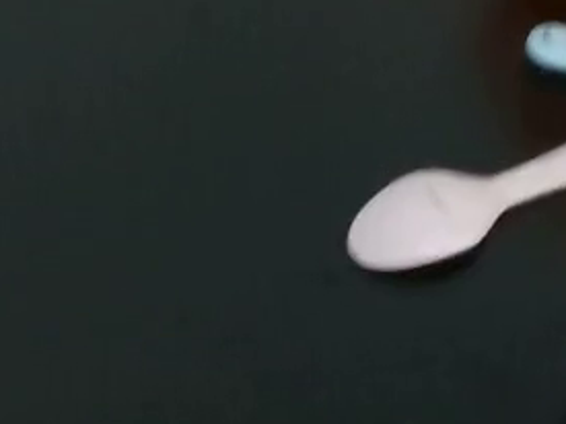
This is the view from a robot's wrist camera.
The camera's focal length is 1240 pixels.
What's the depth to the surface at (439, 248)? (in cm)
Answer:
41.1 cm
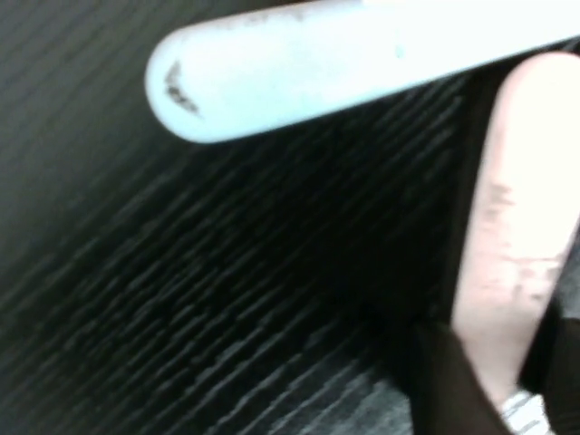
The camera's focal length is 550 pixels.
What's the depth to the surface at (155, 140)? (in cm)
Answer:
11.6 cm
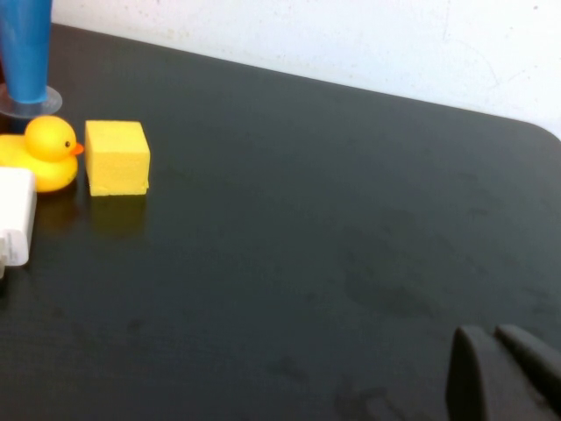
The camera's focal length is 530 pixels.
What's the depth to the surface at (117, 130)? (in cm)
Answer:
41.9 cm
